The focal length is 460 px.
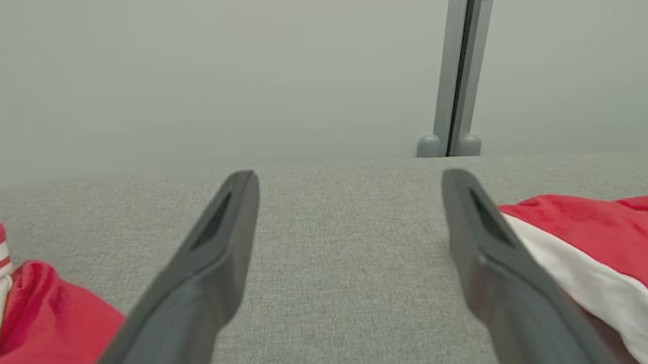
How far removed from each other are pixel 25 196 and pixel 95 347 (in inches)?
9.78

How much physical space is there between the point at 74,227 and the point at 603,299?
1.195ft

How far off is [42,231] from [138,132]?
414 mm

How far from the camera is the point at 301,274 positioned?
0.310 m

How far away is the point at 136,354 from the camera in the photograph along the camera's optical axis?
66 mm

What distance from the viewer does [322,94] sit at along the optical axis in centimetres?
74.5

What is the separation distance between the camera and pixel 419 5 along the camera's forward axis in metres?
0.678

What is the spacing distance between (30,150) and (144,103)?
0.205 m

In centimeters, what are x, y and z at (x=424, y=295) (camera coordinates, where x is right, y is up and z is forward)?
(6.3, -7.0, 28.7)

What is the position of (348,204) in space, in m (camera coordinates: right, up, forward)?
(0.022, -0.018, 0.388)

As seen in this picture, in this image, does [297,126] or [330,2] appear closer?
[330,2]

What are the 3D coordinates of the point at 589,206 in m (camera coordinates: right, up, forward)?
(0.171, -0.016, 0.286)

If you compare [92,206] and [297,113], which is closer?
[92,206]

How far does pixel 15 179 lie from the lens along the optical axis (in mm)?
791

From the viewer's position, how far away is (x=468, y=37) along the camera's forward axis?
0.716m

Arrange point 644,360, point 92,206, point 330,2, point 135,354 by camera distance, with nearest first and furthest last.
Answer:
point 135,354 < point 644,360 < point 92,206 < point 330,2

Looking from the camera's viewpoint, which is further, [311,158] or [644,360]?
[311,158]

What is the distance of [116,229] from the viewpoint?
366 mm

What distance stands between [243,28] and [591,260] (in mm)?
583

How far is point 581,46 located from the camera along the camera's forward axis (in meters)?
0.718

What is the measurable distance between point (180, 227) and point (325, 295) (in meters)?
0.135

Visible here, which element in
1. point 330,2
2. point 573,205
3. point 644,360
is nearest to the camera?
point 644,360

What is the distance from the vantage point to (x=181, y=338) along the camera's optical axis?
0.070 metres
